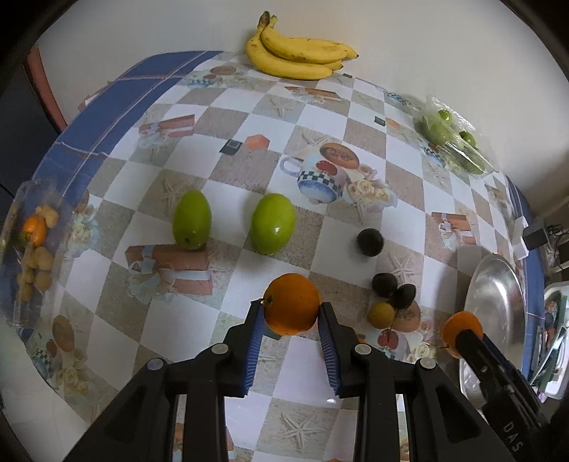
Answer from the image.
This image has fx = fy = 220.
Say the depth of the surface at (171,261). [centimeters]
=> It's 18.8 centimeters away.
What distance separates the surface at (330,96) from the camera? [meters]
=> Its depth is about 0.303 meters.
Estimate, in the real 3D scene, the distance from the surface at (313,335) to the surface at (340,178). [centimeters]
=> About 17.4 centimeters.
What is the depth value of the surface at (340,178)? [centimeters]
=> Roughly 24.1 centimeters.
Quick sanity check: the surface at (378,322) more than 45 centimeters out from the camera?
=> no
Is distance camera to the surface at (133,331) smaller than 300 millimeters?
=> yes
